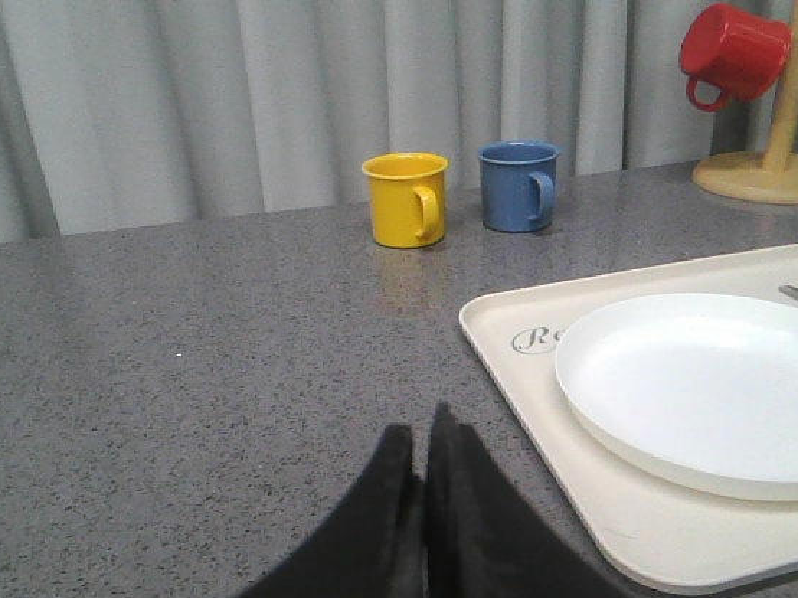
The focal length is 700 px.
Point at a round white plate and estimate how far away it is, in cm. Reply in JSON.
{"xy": [728, 395], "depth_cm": 40.1}
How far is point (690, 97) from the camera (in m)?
0.709
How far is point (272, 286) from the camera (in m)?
0.575
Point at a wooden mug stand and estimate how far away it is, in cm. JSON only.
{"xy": [779, 176], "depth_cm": 72.5}
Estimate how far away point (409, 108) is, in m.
0.725
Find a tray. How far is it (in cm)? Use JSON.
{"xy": [677, 539], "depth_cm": 31.0}
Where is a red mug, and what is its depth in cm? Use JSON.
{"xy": [735, 49], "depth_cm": 63.7}
